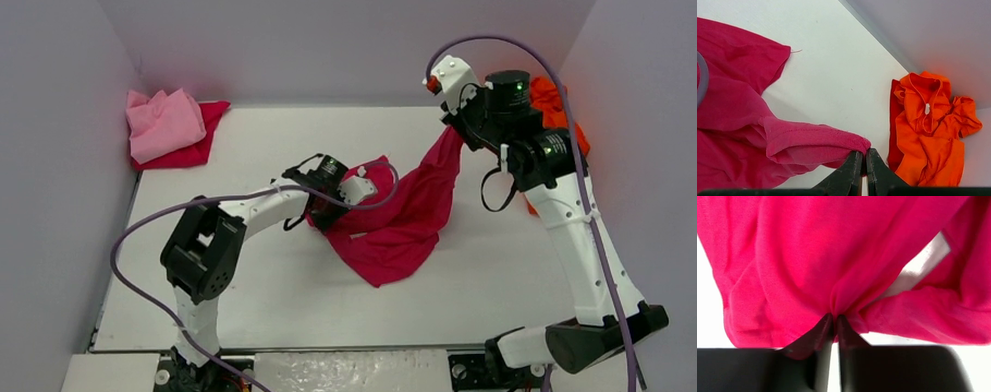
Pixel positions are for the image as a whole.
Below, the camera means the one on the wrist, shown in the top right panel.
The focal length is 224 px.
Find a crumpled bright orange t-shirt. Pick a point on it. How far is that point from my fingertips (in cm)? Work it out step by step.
Where the fingertips would meet: at (863, 151), depth ≈ 14.9 cm
Crumpled bright orange t-shirt: at (931, 127), depth ≈ 59.0 cm
Ahead = object depth − fingertip depth = 59.0 − 14.9 = 44.1 cm
Right of the fingertips ≈ 17.8 cm
Down from the fingertips ≈ -0.3 cm
Distance = √(ahead² + right² + down²) = √(44.1² + 17.8² + (-0.3)²) = 47.6 cm
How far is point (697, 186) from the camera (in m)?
0.364
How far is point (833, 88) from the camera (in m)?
0.529
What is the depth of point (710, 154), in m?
0.371
